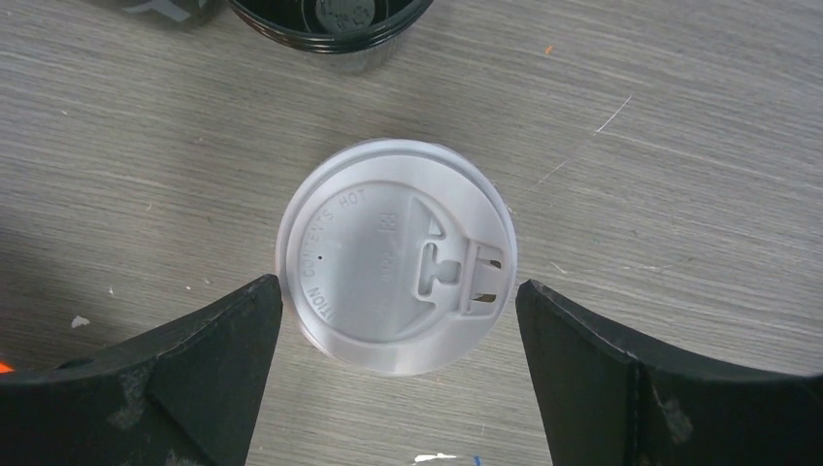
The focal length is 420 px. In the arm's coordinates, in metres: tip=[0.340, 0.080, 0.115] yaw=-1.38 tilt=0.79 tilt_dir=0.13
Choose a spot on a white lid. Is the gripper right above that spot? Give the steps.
White lid: at (398, 245)
Spot straight below the gripper: (397, 289)
Error right in the image ≈ 0.000 m
Error up in the image ≈ 0.016 m
Image right, in the arm's axes = (cos(yaw), sin(yaw)) = (cos(-1.38), sin(-1.38)) = (0.190, -0.982)
Image up, in the arm's axes = (-sin(yaw), cos(yaw)) = (0.982, 0.190)
Move = error right · image right + error up · image up = 0.000 · (0.190, -0.982) + 0.016 · (0.982, 0.190) = (0.016, 0.003) m
Goal = tip + move = (0.340, 0.080) + (0.016, 0.003) = (0.356, 0.083) m
Length of the move = √(0.016² + 0.003²) = 0.016 m
Lined up (within 0.02 m)? 0.016 < 0.02, so yes
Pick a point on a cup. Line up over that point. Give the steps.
Cup: at (352, 34)
Spot straight below the gripper: (397, 289)
Error right in the image ≈ -0.014 m
Error up in the image ≈ 0.085 m
Image right, in the arm's axes = (cos(yaw), sin(yaw)) = (cos(-1.38), sin(-1.38)) = (0.190, -0.982)
Image up, in the arm's axes = (-sin(yaw), cos(yaw)) = (0.982, 0.190)
Move = error right · image right + error up · image up = -0.014 · (0.190, -0.982) + 0.085 · (0.982, 0.190) = (0.081, 0.030) m
Goal = tip + move = (0.340, 0.080) + (0.081, 0.030) = (0.421, 0.110) m
Length of the move = √(0.081² + 0.030²) = 0.086 m
Lined up already (within 0.02 m)? 0.086 ≥ 0.02, so no
